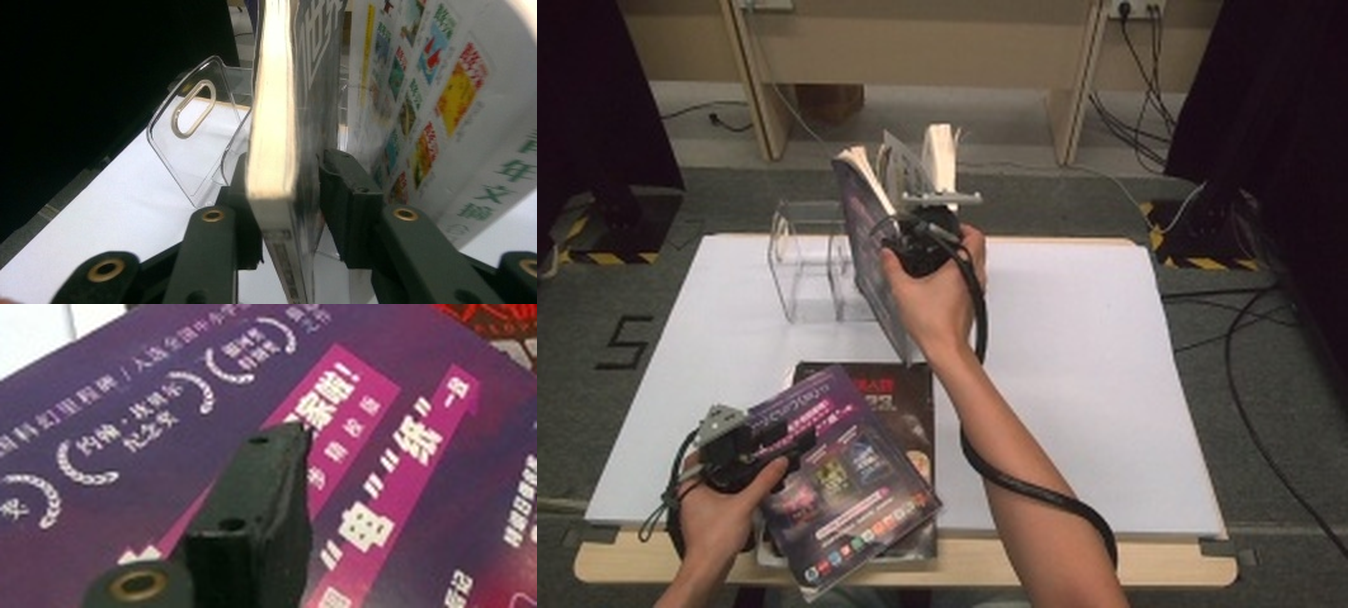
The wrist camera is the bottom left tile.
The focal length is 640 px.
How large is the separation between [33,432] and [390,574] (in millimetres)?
82

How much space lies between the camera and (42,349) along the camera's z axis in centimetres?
17.8

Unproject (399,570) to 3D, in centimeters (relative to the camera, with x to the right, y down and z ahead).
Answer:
(3.0, 2.6, 14.4)

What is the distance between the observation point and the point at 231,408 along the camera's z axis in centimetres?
16.1

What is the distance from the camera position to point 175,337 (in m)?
0.170

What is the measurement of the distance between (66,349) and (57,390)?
13mm

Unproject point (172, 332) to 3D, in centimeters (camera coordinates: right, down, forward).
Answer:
(-2.4, -3.2, 17.1)

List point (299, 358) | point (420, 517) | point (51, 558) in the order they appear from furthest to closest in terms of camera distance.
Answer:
point (299, 358), point (420, 517), point (51, 558)

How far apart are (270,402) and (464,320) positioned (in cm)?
8.6

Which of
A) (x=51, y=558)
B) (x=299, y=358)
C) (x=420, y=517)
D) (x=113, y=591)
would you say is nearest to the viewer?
(x=113, y=591)

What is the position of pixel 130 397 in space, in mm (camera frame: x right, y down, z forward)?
(-31, -14, 156)

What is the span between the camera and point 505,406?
0.181 meters

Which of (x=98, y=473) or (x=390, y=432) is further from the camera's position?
(x=390, y=432)

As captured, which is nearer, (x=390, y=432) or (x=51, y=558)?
(x=51, y=558)

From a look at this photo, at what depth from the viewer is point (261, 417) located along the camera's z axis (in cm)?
16.1

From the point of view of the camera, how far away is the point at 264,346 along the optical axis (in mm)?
176

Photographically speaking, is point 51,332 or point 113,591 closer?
point 113,591

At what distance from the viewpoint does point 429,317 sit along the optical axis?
0.653 ft

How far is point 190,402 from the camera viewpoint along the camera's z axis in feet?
0.523

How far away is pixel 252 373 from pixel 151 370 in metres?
0.025

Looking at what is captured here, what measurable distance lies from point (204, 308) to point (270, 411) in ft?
0.122

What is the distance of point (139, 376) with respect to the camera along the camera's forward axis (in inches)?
6.32
